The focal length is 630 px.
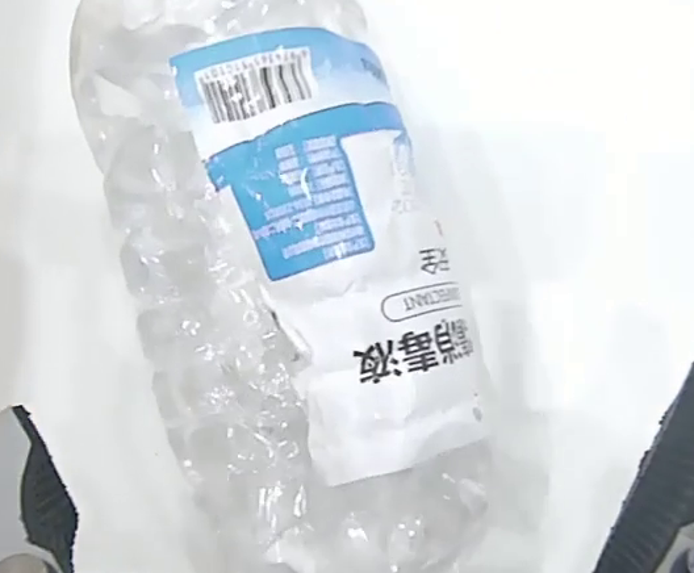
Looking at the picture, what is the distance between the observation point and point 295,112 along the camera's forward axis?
12.7 centimetres

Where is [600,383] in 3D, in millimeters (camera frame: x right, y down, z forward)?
(64, 26, 161)

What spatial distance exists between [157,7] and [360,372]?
0.09m

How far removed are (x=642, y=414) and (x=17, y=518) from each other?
0.457ft

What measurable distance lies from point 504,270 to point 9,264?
5.95 inches

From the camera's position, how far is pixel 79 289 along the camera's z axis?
0.20 metres

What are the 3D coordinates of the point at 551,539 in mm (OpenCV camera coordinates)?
(53, 68, 163)

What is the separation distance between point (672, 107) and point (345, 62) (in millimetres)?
86

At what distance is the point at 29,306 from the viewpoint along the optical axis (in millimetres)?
204

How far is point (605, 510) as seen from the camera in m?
0.16

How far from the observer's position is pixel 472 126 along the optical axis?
0.17 meters

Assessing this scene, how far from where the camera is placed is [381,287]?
0.404 ft

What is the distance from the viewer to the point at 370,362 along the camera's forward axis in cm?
12.2

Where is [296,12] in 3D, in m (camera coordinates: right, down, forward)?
(-0.011, -0.055, 0.135)

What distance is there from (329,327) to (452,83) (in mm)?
84

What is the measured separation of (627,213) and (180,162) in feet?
0.35

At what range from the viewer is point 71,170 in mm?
201

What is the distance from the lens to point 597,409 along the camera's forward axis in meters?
0.16
